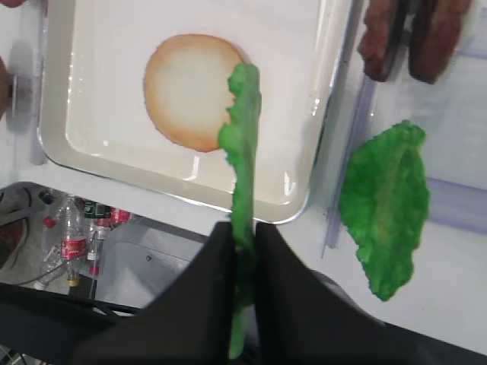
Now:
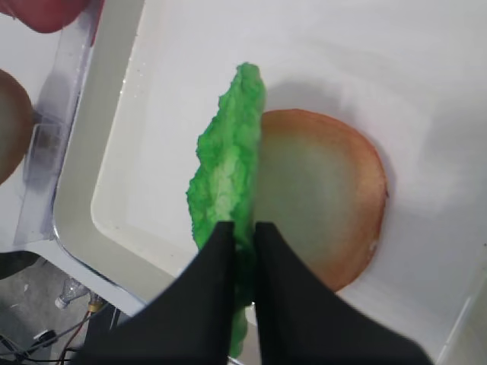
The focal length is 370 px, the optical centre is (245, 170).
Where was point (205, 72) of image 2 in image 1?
[128, 21]
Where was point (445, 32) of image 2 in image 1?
out of view
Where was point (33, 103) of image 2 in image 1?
[6, 68]
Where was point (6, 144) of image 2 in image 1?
out of view
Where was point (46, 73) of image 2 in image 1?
[11, 44]
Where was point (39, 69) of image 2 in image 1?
[5, 42]
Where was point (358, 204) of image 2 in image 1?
hidden
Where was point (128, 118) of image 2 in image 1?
[80, 64]
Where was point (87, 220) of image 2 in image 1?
[65, 143]
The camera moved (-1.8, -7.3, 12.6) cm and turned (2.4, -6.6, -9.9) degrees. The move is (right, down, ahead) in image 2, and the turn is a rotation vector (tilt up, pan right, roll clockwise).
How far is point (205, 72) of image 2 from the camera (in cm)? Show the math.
Match in image 1: (128, 21)
Lens distortion: small
With the camera's turn undone = (128, 21) rotated by (-2.4, 6.6, 9.9) degrees = (199, 29)
Parallax in y = 29 - 72 = -43 px
Pixels from centre = 29 - 170 = -141 px
Depth = (focal length × move down - pixels from centre × move ahead) / parallax = (370 × (-7.3) - (-141) × 12.6) / (-43) = (-2701 - (-1776.6)) / (-43) = -924.4 / (-43) = 21.5 cm
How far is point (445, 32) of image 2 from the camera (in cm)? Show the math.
Match in image 1: out of view, so can't triangulate
Depth by eye ≈ 17.2 cm
